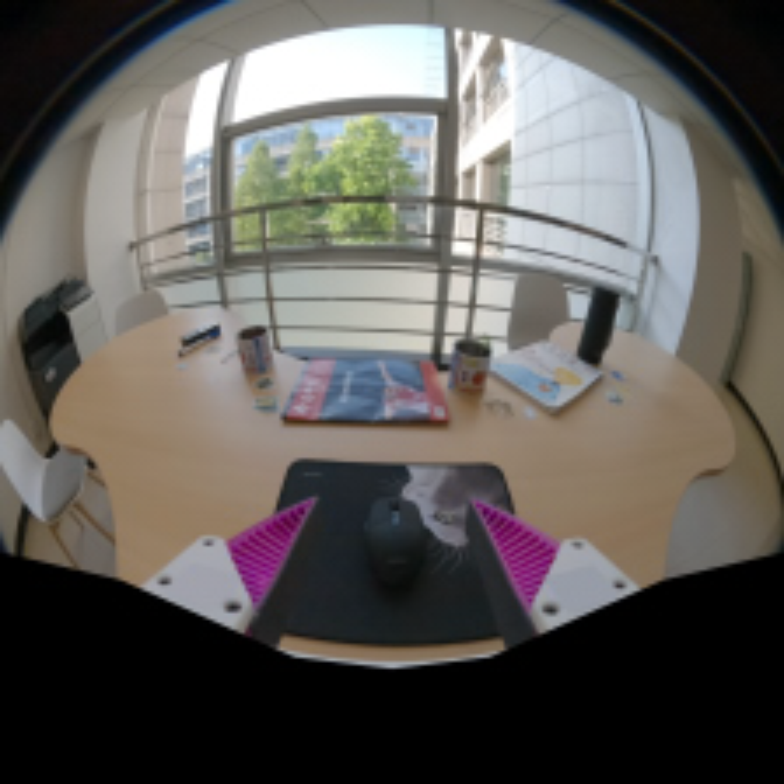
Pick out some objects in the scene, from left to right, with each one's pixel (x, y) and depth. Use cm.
mug: [257, 358], 59.5 cm
red and blue magazine: [327, 390], 56.3 cm
black mouse pad: [337, 600], 25.5 cm
black computer mouse: [397, 537], 28.6 cm
mug: [470, 362], 52.8 cm
white chair: [540, 306], 135.0 cm
white book: [544, 372], 63.1 cm
black bottle: [603, 309], 62.4 cm

